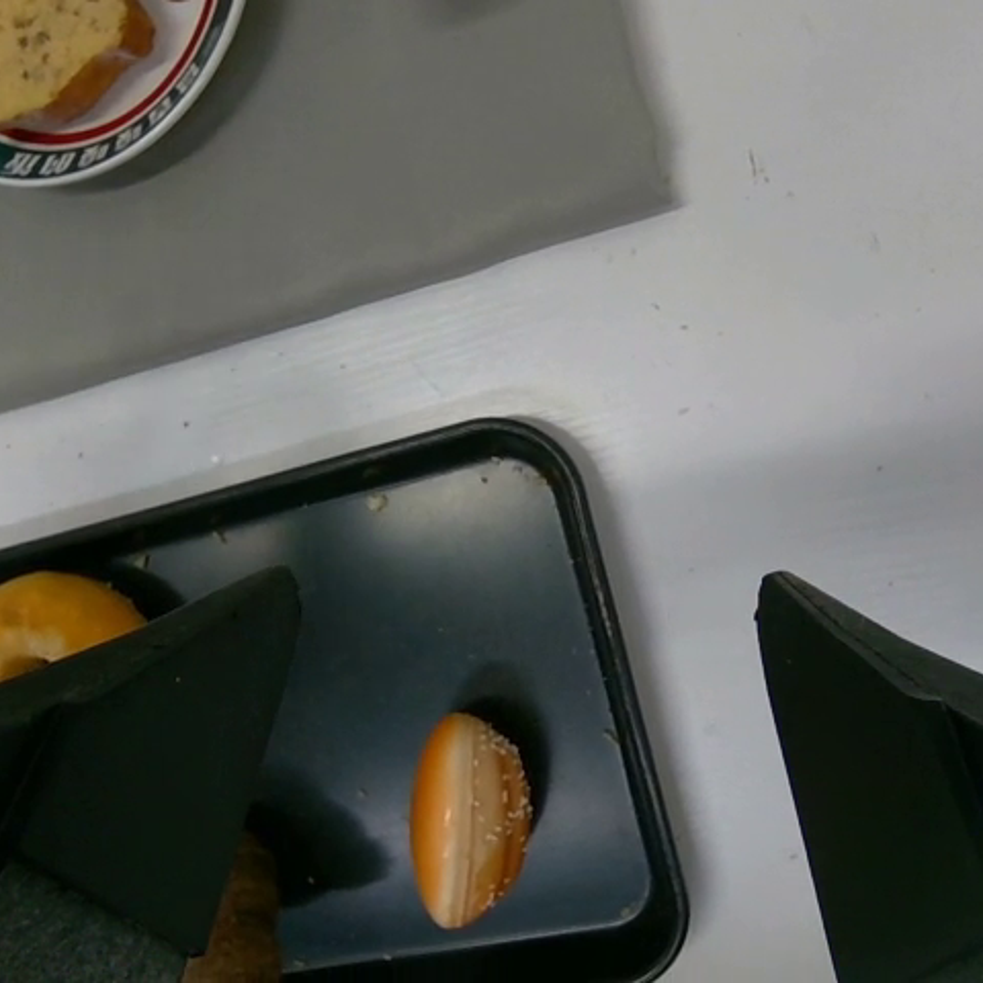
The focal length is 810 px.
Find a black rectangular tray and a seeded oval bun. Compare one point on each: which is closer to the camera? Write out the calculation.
Black rectangular tray: pixel (498, 556), depth: about 34.2 cm
Seeded oval bun: pixel (472, 822), depth: about 30.3 cm
Depths: 30.3 < 34.2
Closer to the camera: seeded oval bun
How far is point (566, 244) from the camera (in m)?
0.330
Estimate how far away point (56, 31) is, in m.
0.324
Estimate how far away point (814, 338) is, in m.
0.316
